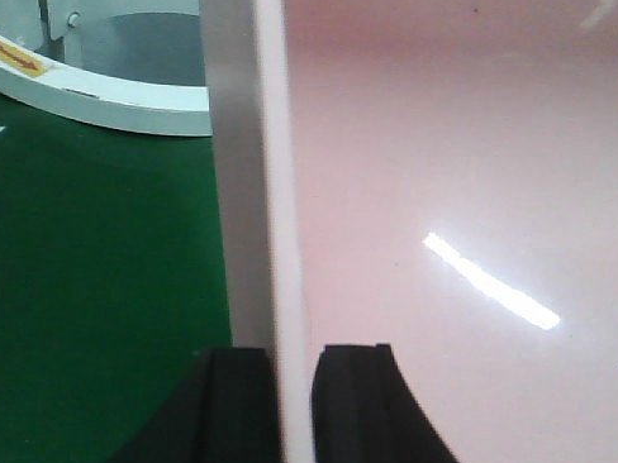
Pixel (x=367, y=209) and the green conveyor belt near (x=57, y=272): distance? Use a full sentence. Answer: As the crow flies, pixel (x=367, y=209) to the green conveyor belt near (x=57, y=272) is 33.3 centimetres.
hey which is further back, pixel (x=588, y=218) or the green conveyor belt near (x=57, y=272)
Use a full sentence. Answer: When pixel (x=588, y=218) and the green conveyor belt near (x=57, y=272) are compared by camera distance, the farther is the green conveyor belt near (x=57, y=272).
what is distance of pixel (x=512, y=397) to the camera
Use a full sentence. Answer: From the lens, pixel (x=512, y=397) is about 22.0 centimetres away.
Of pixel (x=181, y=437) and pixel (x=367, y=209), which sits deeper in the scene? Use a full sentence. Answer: Between pixel (x=181, y=437) and pixel (x=367, y=209), the more distant from the lens is pixel (x=367, y=209).
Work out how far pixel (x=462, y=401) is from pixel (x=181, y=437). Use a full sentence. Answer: Measured in 3D, the distance from pixel (x=462, y=401) to pixel (x=181, y=437) is 15.2 centimetres.
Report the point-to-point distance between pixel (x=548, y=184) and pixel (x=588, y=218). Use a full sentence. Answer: The estimated distance from pixel (x=588, y=218) to pixel (x=548, y=184) is 1.9 centimetres.
